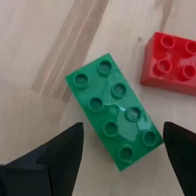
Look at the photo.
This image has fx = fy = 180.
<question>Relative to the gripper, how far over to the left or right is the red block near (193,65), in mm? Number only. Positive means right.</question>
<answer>44</answer>
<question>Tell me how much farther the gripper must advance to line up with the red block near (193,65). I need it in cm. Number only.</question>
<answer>1.6</answer>
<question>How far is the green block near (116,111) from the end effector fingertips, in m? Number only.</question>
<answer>0.013</answer>
